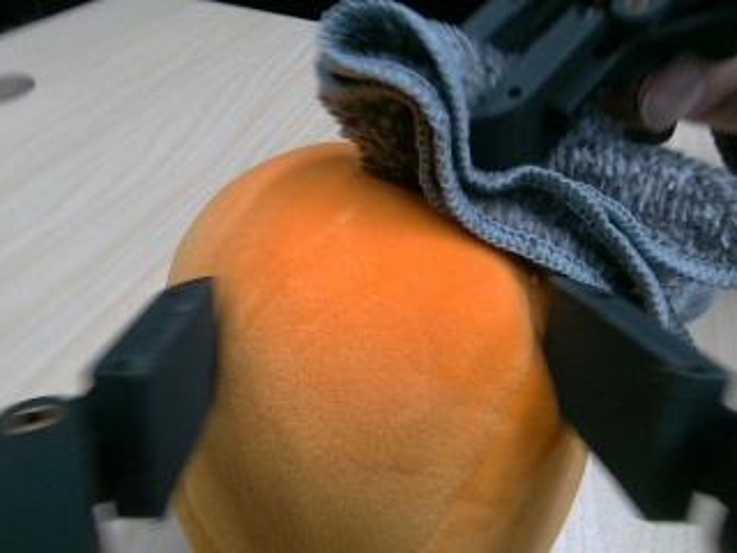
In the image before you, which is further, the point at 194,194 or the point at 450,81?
the point at 194,194

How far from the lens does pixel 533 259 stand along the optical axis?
116mm

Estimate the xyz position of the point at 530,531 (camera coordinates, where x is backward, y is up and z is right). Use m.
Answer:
(-0.089, -0.045, 0.028)

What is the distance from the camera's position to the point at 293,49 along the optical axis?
443 millimetres

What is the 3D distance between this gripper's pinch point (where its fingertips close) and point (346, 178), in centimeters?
3.5

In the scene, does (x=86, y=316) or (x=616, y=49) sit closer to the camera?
(x=616, y=49)

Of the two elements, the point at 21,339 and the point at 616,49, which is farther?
the point at 21,339

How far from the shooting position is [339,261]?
108 millimetres

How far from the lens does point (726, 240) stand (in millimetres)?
118

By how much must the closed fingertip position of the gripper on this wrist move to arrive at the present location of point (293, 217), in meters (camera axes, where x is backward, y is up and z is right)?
(0.015, 0.019, -0.017)

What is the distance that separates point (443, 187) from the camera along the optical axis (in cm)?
11.1

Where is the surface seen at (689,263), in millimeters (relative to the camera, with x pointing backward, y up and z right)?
(-119, 3, 73)

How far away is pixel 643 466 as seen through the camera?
0.073 m

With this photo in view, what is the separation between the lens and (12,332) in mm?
207

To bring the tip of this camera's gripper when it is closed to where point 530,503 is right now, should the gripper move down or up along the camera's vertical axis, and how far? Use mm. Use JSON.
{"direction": "down", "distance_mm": 32}

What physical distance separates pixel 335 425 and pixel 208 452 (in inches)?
1.02

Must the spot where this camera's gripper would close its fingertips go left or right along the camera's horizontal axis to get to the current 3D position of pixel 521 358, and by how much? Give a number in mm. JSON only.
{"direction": "right", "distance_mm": 24}

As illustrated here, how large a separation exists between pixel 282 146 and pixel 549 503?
0.926 feet

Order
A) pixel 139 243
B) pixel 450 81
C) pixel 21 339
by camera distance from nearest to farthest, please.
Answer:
pixel 450 81 < pixel 21 339 < pixel 139 243

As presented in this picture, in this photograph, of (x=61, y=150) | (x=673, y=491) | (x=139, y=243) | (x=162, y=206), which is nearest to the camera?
(x=673, y=491)

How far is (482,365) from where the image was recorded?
0.278 ft

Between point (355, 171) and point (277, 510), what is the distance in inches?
3.20

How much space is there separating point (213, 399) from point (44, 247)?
0.212 m

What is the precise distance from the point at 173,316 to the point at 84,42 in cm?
46.6

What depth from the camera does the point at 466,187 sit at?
115 mm

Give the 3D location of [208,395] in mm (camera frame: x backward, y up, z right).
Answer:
(-86, -21, -28)
